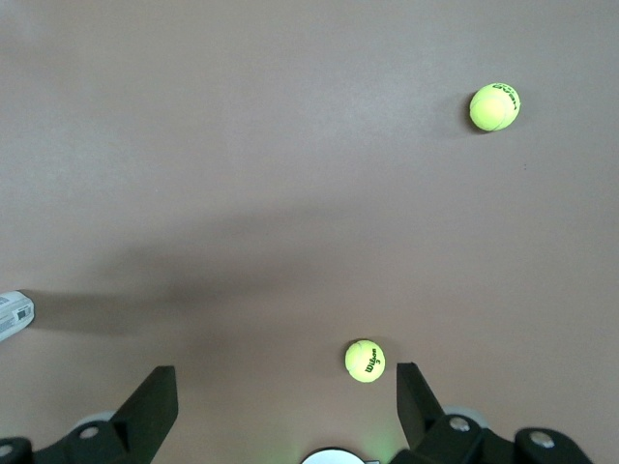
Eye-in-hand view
the point at (2, 247) distance from lens (centimeters): 66
estimated 3D distance, the point at (2, 247) to the point at (60, 52) (centimeters): 36
estimated depth of the point at (449, 447) (centimeters): 10
nearer the camera, the point at (309, 324) or the point at (301, 80): point at (301, 80)
point-to-point distance the point at (281, 104)–the point at (309, 324) (centimeters): 38
point-to-point distance the point at (301, 80)–the point at (449, 447) (centimeters): 57
the point at (281, 104) depth from viewpoint (centimeters): 59
